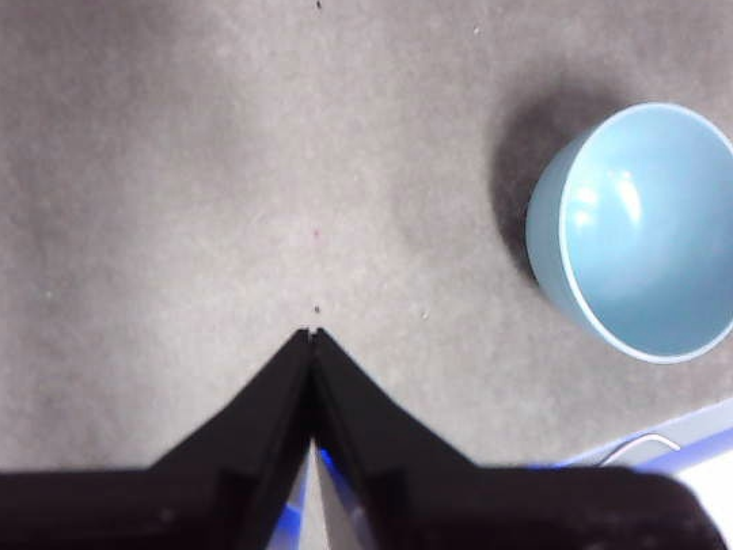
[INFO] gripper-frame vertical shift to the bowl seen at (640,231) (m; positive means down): 0.053
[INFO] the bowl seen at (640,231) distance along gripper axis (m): 0.216
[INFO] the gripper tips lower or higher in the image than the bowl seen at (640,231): lower
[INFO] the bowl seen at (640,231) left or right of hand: right
